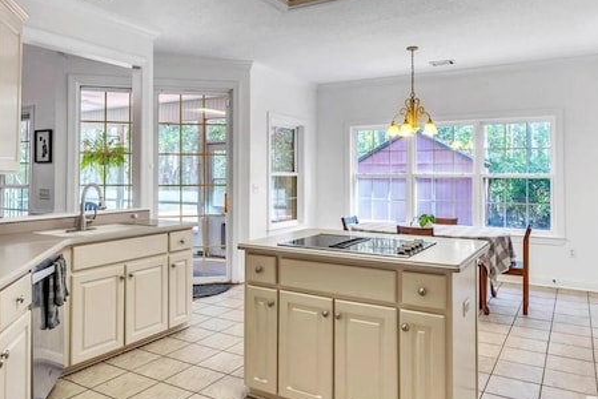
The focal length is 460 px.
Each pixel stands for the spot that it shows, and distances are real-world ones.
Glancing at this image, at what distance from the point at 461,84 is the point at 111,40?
13.5 ft

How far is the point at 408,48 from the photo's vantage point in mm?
4705

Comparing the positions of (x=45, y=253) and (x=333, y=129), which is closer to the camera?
(x=45, y=253)

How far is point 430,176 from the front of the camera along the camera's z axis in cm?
607

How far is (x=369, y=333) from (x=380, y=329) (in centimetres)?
6

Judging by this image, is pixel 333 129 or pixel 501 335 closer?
pixel 501 335

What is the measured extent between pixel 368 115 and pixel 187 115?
8.34 ft

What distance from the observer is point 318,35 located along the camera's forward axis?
4271mm

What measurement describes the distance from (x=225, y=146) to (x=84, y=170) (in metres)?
1.52

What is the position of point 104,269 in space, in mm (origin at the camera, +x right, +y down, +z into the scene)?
(-1310, 466, 3161)

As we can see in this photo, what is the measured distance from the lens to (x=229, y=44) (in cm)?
454

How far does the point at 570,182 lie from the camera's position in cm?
521

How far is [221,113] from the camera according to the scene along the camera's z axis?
211 inches

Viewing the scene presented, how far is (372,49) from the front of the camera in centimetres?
478

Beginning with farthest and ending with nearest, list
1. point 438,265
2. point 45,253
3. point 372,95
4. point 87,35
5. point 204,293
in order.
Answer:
point 372,95, point 204,293, point 87,35, point 45,253, point 438,265

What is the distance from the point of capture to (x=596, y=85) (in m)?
5.02

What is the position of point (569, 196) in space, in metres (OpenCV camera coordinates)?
(3.03, -0.05, 5.22)

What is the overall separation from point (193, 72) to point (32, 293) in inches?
135

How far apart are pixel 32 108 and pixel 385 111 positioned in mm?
4228

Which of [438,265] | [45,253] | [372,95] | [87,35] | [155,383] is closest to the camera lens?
[438,265]

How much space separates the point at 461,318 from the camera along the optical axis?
2.20 metres

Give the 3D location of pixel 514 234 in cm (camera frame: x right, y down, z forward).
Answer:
(247, 39, 536)

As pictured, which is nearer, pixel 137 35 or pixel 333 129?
pixel 137 35
